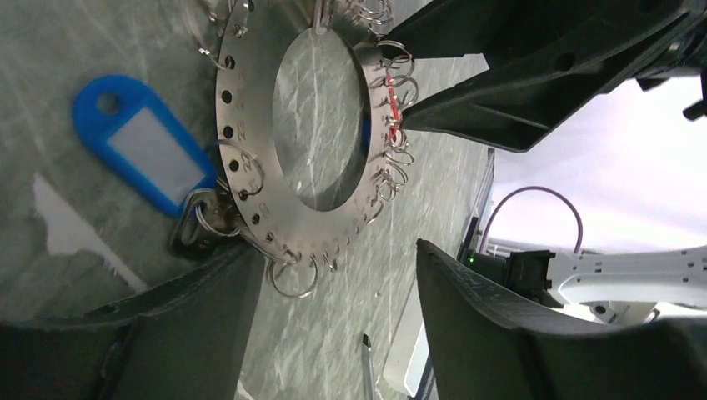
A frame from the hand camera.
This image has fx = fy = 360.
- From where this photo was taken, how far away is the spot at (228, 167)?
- The spot at (228, 167) sits about 12.6 centimetres away.
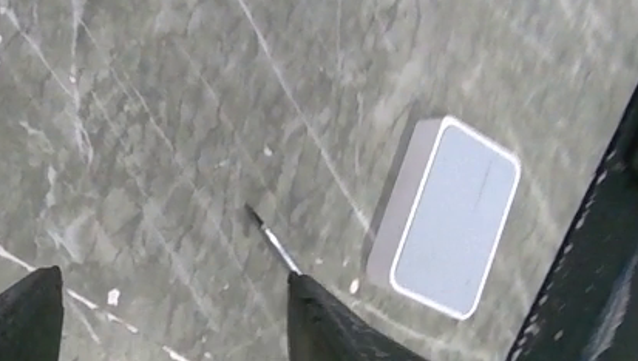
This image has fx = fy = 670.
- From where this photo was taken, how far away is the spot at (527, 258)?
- The spot at (527, 258) sits about 47.0 centimetres away.
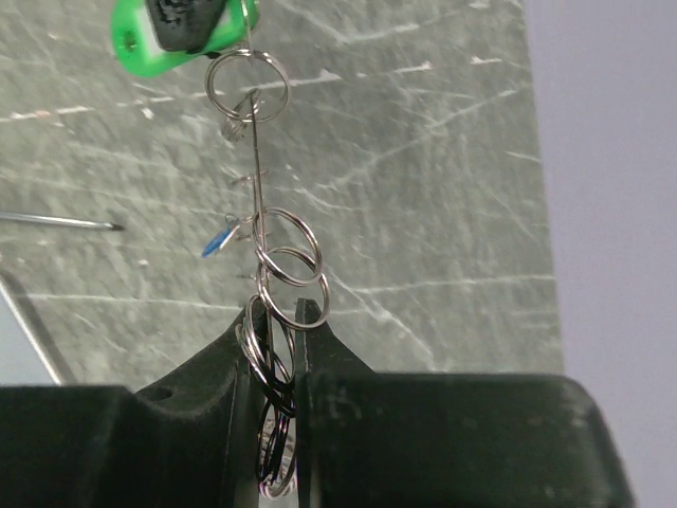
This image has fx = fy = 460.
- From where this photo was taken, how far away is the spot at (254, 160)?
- The spot at (254, 160) sits about 37.7 centimetres away.
